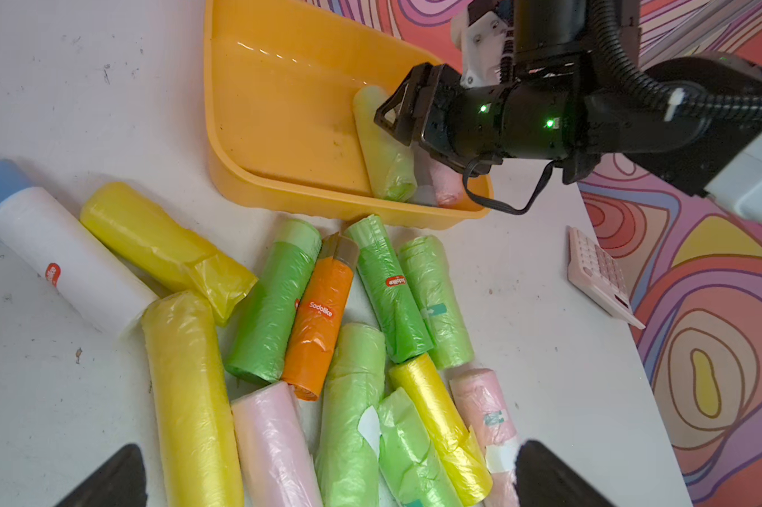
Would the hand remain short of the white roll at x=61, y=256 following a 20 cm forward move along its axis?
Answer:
No.
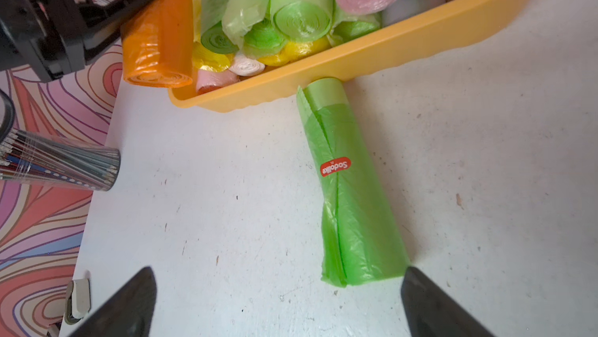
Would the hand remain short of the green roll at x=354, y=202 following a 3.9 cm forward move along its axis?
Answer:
Yes.
